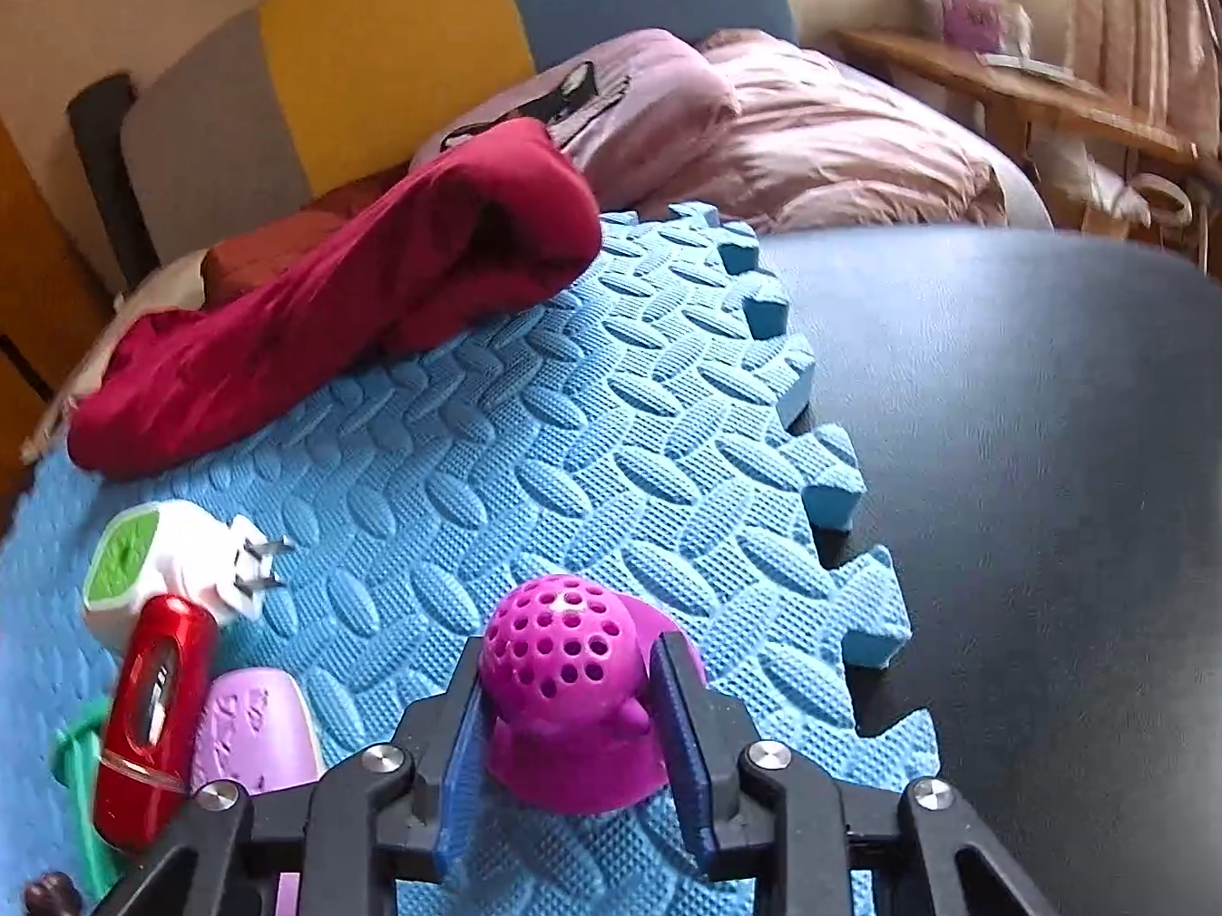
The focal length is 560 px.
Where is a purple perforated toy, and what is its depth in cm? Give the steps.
Pixel: (567, 646)
Edges: (483, 688), (644, 700)
Size in the image = √((644 - 483)² + (700 - 688)²) = 161 px
Actual size ≈ 3.1 cm
Depth = focal length · actual size / size in the image = 560 · 3.1 / 161 = 10.8 cm
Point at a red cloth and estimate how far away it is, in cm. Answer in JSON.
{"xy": [496, 224], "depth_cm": 17.7}
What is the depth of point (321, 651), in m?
0.150
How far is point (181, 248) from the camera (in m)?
0.736
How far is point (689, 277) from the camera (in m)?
0.218
